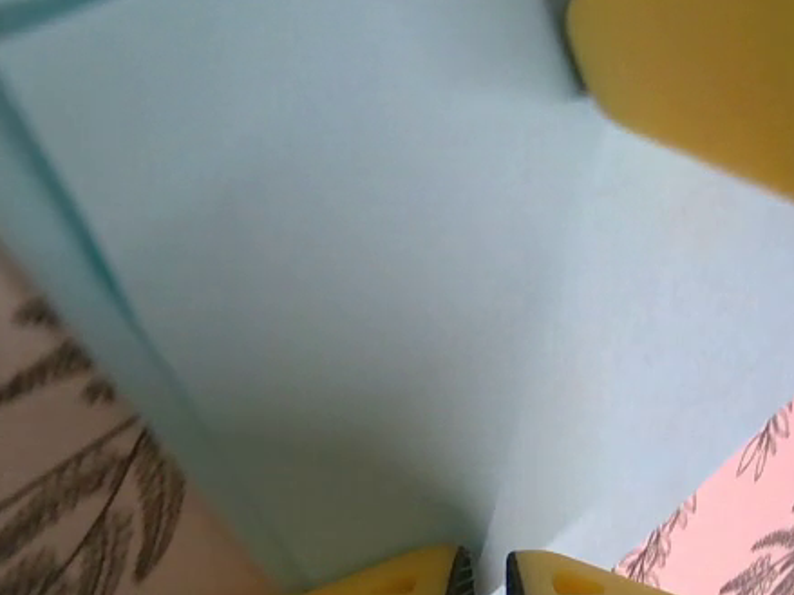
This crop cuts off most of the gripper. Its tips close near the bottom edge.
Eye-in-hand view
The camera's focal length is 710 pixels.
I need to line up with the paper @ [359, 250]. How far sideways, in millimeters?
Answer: 14 millimeters to the left.
